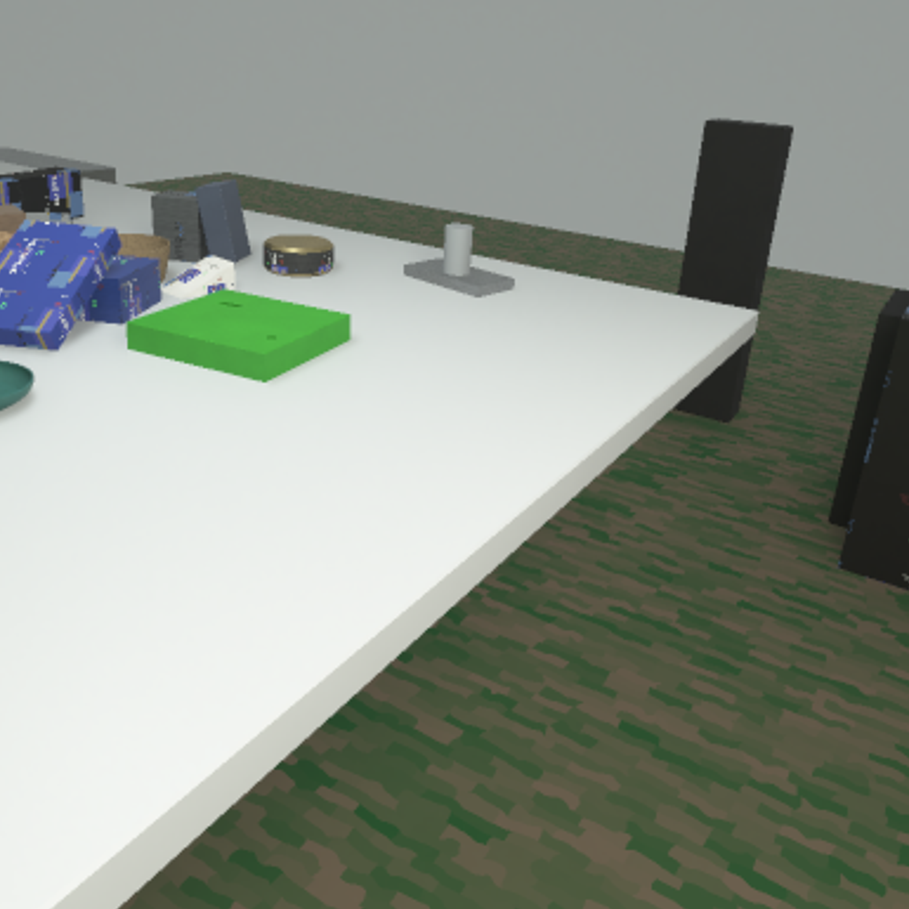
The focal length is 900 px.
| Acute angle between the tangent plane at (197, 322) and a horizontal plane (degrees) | 0 |
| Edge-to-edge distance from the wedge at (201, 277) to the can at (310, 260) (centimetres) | 7.2 |
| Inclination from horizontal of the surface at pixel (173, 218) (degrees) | 90 |
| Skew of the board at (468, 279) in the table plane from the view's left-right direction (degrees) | 43 |
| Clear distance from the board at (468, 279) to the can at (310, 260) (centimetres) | 8.7 |
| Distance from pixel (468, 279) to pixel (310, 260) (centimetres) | 18.9 |
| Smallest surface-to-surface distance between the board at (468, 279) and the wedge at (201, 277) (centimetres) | 21.3 |
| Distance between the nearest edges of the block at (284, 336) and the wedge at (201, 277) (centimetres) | 7.0 |
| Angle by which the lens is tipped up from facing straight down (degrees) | 65 |
